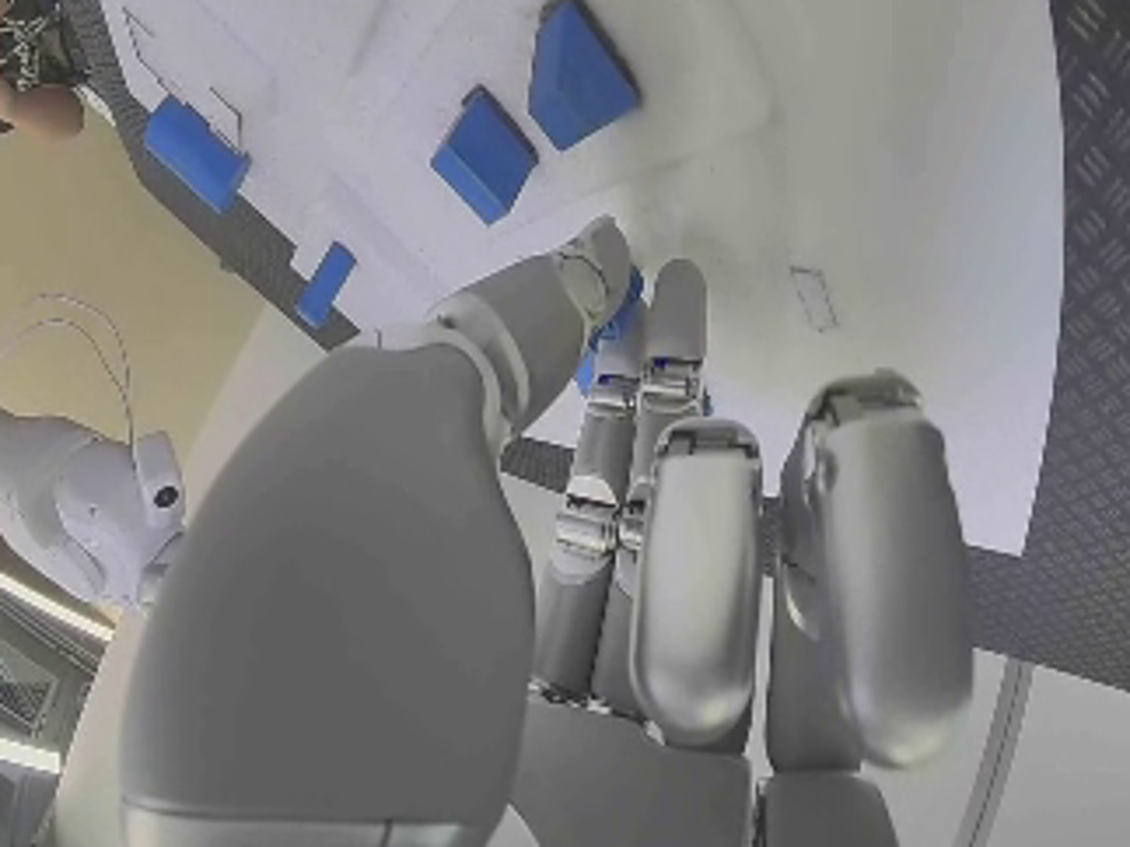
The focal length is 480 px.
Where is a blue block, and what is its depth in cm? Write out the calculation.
Pixel: (578, 82)
Edge pixels: (540, 25), (601, 127)
Span in the image = sqrt((601 - 540)^2 + (127 - 25)^2) = 119 px
Physical span ≈ 2.0 cm
Distance = focal length * physical span / span in the image = 480 * 2.0 / 119 = 8.1 cm
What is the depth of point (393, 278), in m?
0.233
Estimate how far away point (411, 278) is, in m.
0.228
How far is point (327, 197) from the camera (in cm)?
20.7
